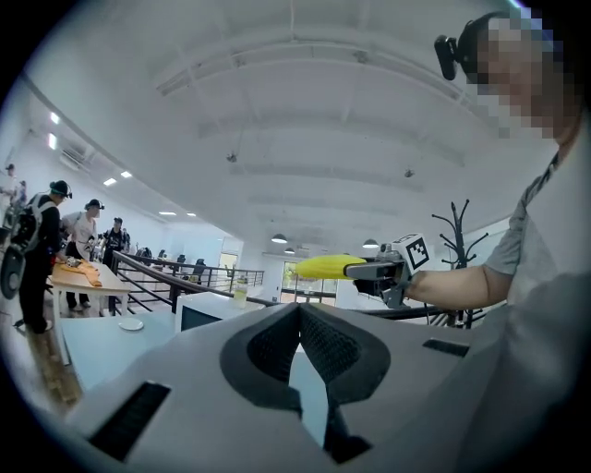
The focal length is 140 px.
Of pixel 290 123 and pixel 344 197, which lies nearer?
pixel 290 123

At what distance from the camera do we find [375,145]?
7.306 ft

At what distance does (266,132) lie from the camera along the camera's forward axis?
2269 millimetres

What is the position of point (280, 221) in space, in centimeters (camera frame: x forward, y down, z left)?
(572.7, -58.0, 70.0)

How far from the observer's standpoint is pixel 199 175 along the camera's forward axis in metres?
2.59

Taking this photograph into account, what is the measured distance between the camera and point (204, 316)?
0.56 metres

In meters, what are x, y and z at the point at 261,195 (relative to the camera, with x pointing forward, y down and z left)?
(4.307, -1.280, 1.133)

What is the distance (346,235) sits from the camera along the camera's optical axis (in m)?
6.18

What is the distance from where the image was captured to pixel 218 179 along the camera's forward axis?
10.651ft

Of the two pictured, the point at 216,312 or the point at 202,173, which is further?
the point at 202,173

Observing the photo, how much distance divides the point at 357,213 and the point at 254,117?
412.8 centimetres

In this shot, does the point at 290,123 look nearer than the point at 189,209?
Yes

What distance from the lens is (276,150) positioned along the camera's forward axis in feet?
8.83

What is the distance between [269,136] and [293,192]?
1877mm

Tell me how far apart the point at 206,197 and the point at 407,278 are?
3.82 meters

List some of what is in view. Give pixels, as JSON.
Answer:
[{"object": "corn cob", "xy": [324, 266]}]

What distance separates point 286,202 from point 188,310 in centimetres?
424.5

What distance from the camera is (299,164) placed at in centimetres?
306.9
